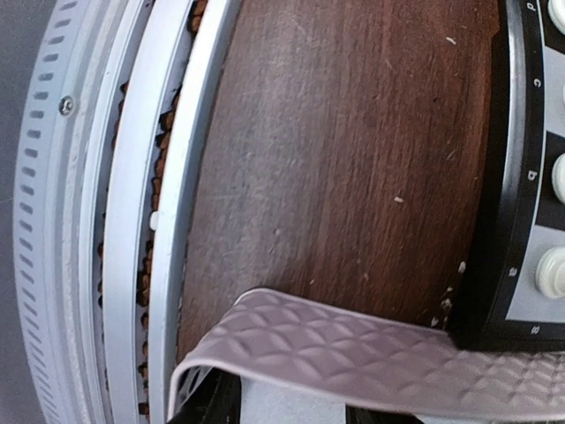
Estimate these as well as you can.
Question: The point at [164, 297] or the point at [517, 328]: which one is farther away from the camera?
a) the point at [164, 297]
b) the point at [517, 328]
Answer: a

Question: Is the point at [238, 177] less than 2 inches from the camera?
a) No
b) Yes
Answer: a

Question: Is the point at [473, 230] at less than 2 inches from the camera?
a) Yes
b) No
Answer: b

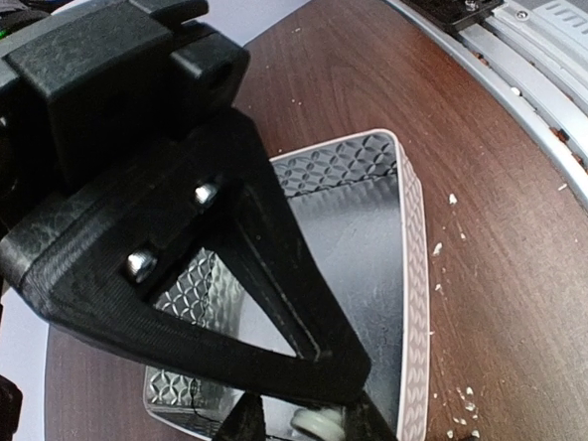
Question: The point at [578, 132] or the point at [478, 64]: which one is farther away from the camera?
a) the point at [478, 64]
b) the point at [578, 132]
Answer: a

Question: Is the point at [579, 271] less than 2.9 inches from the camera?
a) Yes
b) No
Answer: b

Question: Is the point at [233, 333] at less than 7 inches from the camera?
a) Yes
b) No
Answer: b

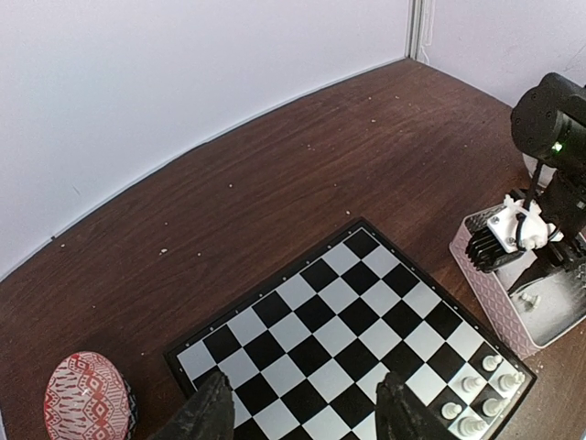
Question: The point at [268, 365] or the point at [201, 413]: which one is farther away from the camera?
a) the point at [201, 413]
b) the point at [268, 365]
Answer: b

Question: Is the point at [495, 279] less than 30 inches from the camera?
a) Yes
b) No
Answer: a

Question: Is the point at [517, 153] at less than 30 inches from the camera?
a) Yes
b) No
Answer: a

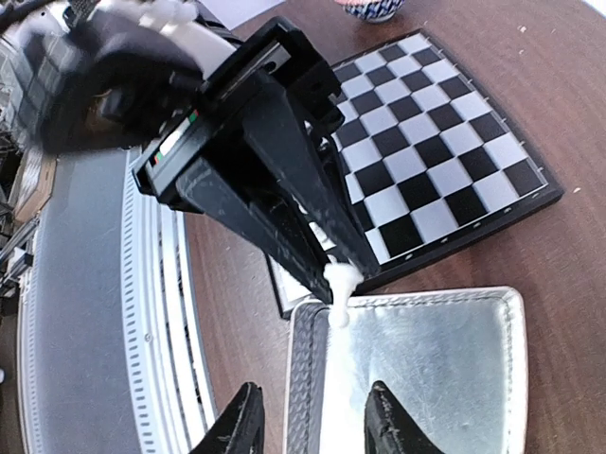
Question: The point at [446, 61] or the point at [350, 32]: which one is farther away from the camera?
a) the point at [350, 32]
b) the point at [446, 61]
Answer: a

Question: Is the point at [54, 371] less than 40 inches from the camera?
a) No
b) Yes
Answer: b

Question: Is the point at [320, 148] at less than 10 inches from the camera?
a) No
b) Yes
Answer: b

